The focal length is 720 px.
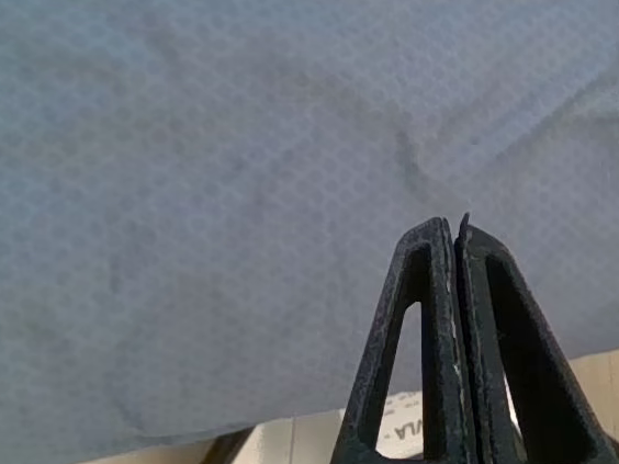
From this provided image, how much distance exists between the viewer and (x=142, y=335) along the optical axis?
292 millimetres

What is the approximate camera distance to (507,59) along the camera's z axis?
32.9 centimetres

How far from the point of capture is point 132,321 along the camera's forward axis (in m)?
0.289

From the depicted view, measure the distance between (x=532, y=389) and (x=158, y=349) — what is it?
8.73 inches

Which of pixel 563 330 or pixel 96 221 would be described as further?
pixel 563 330

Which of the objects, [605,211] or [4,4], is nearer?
[4,4]

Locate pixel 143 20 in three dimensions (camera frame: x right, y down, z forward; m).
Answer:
(-0.062, -0.079, 0.281)

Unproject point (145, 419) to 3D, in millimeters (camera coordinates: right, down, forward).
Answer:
(-69, 80, 310)

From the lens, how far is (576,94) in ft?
1.126

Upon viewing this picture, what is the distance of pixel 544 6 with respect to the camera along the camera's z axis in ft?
1.104

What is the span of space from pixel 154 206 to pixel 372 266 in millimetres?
96

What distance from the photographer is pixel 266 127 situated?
0.973ft

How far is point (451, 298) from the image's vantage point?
0.106 meters

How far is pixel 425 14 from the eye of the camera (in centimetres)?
31.7

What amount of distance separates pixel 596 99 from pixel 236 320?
0.206 meters

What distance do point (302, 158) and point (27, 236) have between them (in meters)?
0.108

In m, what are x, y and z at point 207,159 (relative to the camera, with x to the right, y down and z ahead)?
(-0.039, -0.028, 0.290)

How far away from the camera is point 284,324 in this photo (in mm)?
309

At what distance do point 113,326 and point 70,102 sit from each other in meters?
0.086
